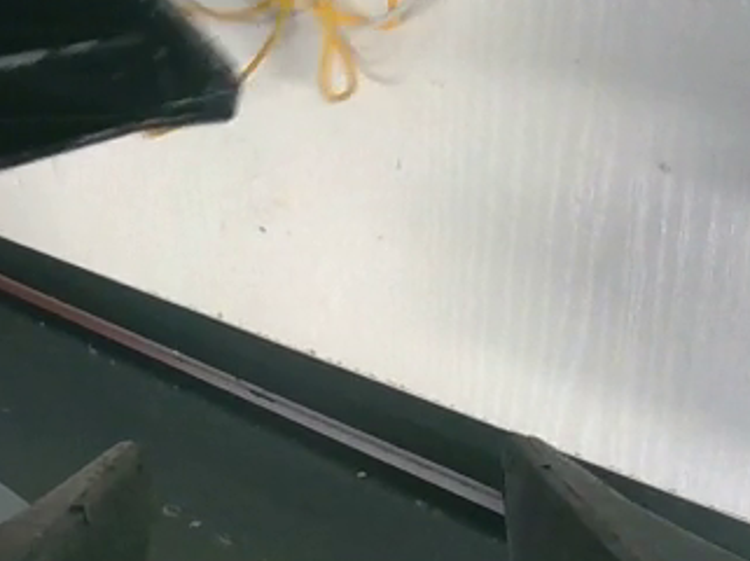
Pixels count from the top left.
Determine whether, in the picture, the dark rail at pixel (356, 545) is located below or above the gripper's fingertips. Below
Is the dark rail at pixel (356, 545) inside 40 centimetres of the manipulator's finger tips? Yep
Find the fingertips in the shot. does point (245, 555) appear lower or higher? Lower
